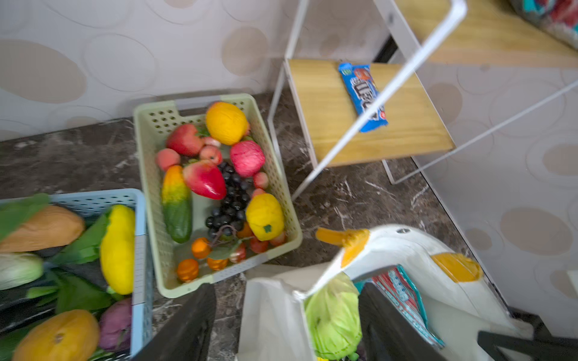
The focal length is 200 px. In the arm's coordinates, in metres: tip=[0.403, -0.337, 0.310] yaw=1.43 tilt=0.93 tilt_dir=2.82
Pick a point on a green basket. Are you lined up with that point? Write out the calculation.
Green basket: pixel (150, 187)
Going straight down, the gripper lands at: (245, 288)
Offset right in the picture ≈ -0.158 m
Offset up in the picture ≈ 0.132 m
Picture right, in the arm's axes = (cos(yaw), sin(yaw)) = (cos(1.43), sin(1.43)) = (0.140, 0.990)
Picture up, in the arm's axes = (-sin(yaw), cos(yaw)) = (-0.990, 0.140)
Move = offset right × picture right + offset up × picture up = -0.158 × (0.140, 0.990) + 0.132 × (-0.990, 0.140) = (-0.153, -0.138) m
Goal = tip + move = (0.403, -0.337) + (-0.153, -0.138) = (0.250, -0.475) m
Length of the move = √((-0.153)² + (-0.138)²) = 0.206 m
Lined up (within 0.02 m)? 0.206 ≥ 0.02, so no
